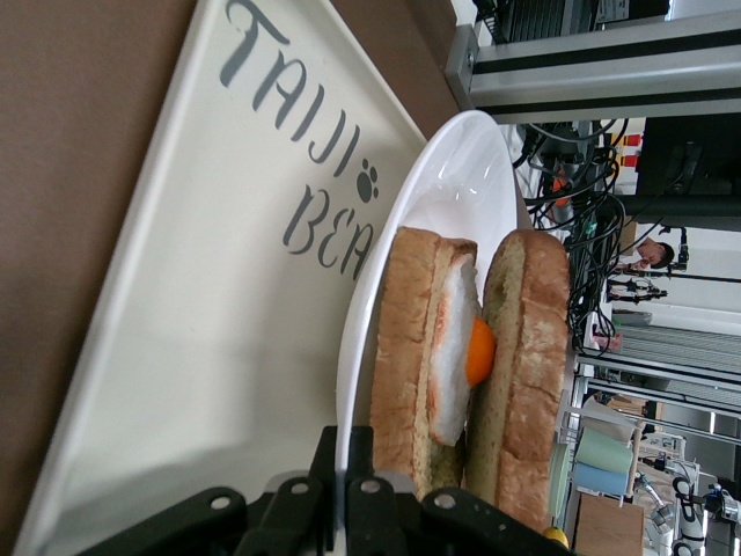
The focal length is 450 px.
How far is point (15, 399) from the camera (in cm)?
9.8
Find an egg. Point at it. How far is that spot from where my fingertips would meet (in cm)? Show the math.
Where the fingertips would meet: pixel (346, 452), depth: about 16.4 cm
Egg: pixel (461, 358), depth: about 18.6 cm
Ahead = object depth - fingertip depth = 18.6 - 16.4 = 2.2 cm
Right of the fingertips: about 4.6 cm
Down from the fingertips: about -3.1 cm
Distance = sqrt(ahead^2 + right^2 + down^2) = sqrt(2.2^2 + 4.6^2 + (-3.1)^2) = 6.0 cm
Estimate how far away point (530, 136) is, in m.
0.442
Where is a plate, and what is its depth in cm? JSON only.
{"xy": [456, 194], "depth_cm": 22.1}
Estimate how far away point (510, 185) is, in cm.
25.0
